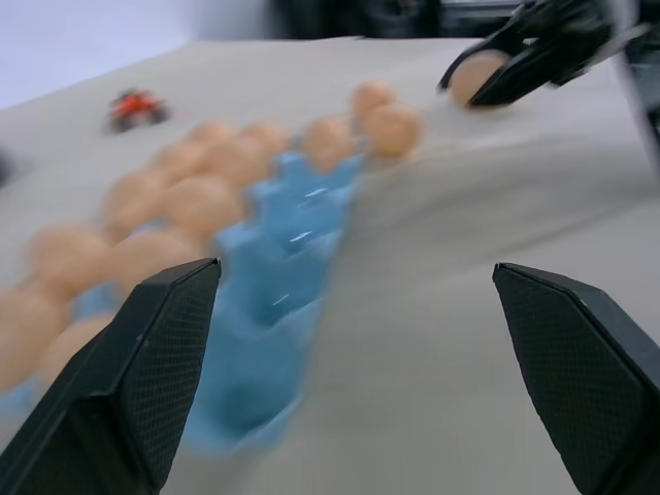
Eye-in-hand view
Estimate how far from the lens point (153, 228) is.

Approximately 207 millimeters.

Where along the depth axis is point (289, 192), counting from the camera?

Somewhere near 259 millimeters.

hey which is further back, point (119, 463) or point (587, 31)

Point (587, 31), I'd say.

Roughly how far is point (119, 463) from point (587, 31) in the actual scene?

Straight line: 308 millimeters.

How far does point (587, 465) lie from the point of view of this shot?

Looks like 67 millimeters.

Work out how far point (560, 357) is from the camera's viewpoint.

The camera is 75 millimeters from point (560, 357).

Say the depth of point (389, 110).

Somewhere near 319 millimeters.

